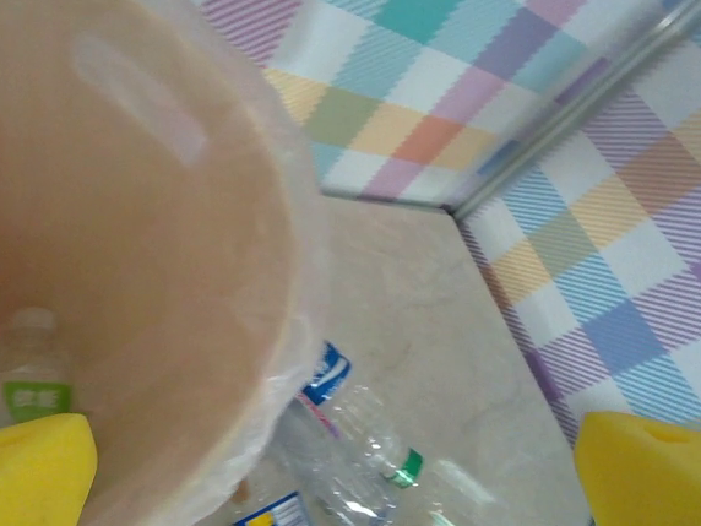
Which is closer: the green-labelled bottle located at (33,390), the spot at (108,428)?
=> Of the green-labelled bottle located at (33,390) and the spot at (108,428), nearest the camera position is the spot at (108,428).
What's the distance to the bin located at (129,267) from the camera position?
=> Seen from the camera, the bin located at (129,267) lies at a depth of 29.0 cm.
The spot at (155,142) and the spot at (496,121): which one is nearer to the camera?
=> Of the spot at (496,121) and the spot at (155,142), the one nearer the lens is the spot at (155,142).
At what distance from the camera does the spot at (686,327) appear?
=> The spot at (686,327) appears at a camera distance of 68.3 cm.
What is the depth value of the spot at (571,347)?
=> Seen from the camera, the spot at (571,347) lies at a depth of 80.3 cm.
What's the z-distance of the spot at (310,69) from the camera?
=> The picture puts the spot at (310,69) at a depth of 53.7 cm.
